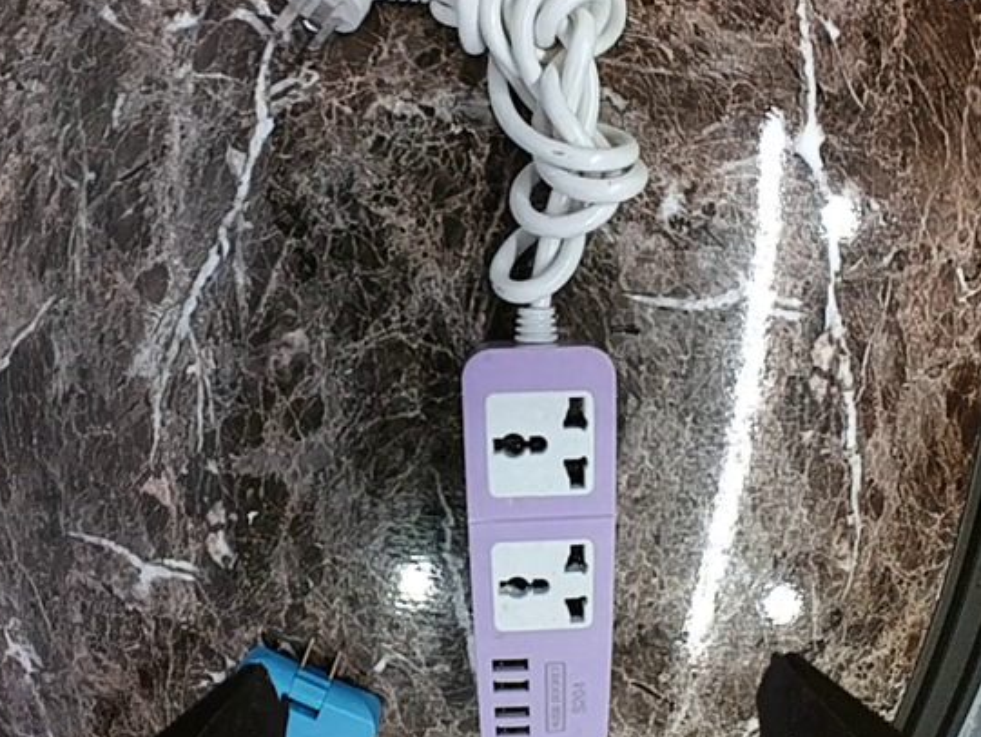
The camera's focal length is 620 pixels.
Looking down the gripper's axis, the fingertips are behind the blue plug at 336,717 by 8.3 centimetres.
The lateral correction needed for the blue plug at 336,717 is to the left.
